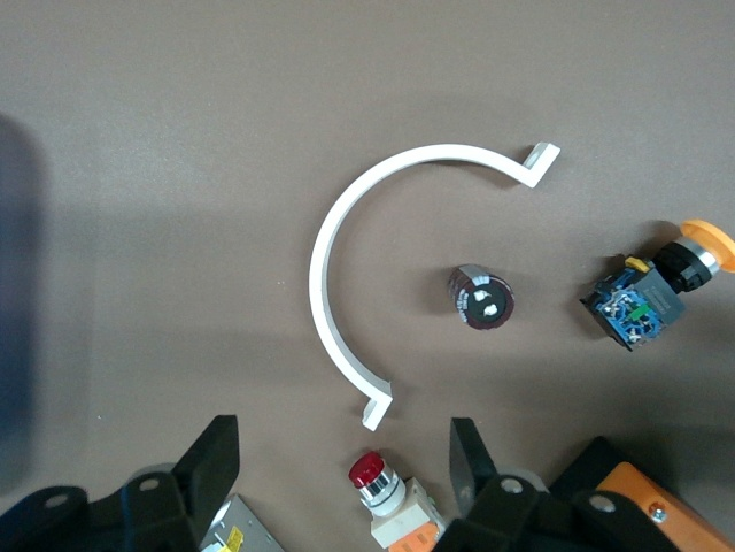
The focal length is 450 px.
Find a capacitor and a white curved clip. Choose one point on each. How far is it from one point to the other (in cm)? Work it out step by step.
Capacitor: pixel (480, 293), depth: about 23.4 cm
White curved clip: pixel (536, 163), depth: about 24.2 cm
Difference across the image: about 7.8 cm
Depth difference = 24.2 - 23.4 = 0.8 cm
Straight-line distance = sqrt(difference across the image^2 + depth difference^2) = sqrt(7.8^2 + 0.8^2) = 7.8 cm
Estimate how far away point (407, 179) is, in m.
0.271
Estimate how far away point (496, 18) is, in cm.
25.4
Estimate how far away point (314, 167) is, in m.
0.272
